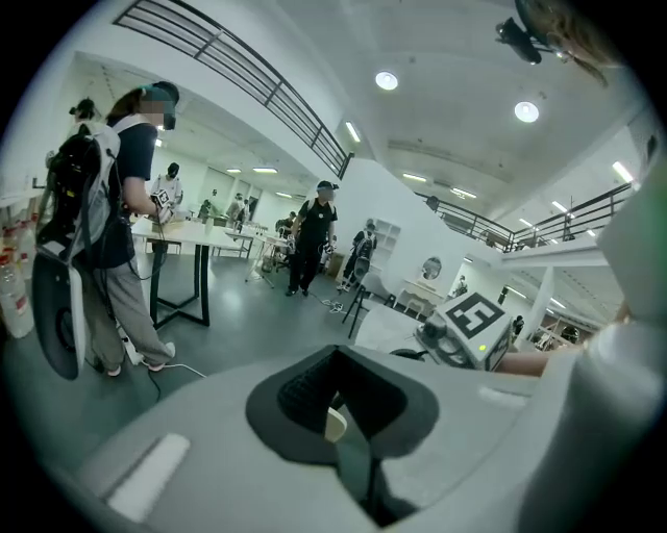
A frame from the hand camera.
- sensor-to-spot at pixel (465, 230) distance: 4.43 m
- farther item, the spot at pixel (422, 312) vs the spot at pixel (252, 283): the spot at pixel (422, 312)
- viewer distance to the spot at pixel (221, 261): 2.33 m
